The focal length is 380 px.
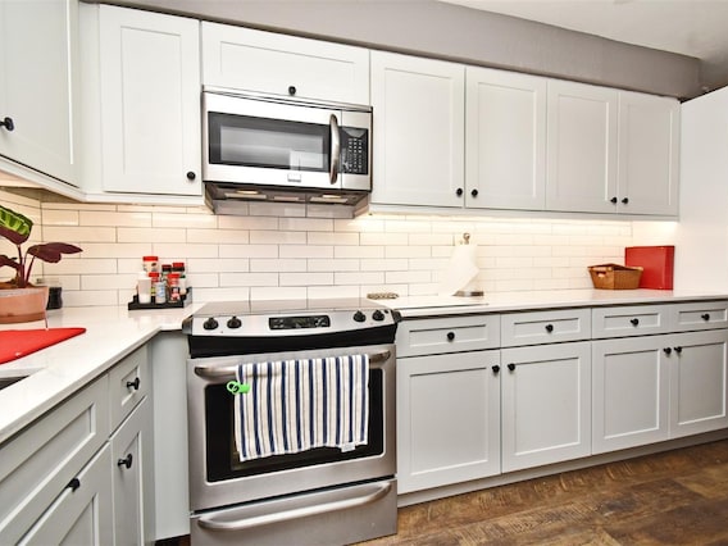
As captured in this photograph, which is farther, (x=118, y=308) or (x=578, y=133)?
(x=578, y=133)

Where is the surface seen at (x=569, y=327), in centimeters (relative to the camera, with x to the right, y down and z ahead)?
(109, 29, 201)

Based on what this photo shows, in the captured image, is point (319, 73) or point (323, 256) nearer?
point (319, 73)

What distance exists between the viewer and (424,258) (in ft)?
7.85

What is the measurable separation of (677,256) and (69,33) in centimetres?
355

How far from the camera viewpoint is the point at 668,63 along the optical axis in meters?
2.46

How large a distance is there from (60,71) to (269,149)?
2.57 feet

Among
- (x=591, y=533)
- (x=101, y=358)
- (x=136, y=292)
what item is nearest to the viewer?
(x=101, y=358)

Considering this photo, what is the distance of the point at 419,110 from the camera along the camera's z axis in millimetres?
2007

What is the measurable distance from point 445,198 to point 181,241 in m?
1.43

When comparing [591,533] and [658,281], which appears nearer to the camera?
[591,533]

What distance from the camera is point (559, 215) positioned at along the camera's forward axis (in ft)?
7.58

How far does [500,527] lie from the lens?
169 centimetres

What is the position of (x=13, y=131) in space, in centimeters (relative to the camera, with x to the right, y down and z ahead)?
(-102, -41, 112)

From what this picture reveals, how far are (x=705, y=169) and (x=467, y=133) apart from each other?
1.66m

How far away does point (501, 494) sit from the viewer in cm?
193

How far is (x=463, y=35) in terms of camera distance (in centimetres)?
203

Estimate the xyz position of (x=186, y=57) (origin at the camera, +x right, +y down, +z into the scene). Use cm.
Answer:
(-79, -96, 169)

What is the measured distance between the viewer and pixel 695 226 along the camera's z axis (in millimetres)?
2480

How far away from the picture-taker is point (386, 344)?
65.5 inches

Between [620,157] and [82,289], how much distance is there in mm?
3186

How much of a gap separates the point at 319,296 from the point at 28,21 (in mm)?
1581

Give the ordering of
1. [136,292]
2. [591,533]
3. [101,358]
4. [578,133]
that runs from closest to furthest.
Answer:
[101,358] → [591,533] → [136,292] → [578,133]
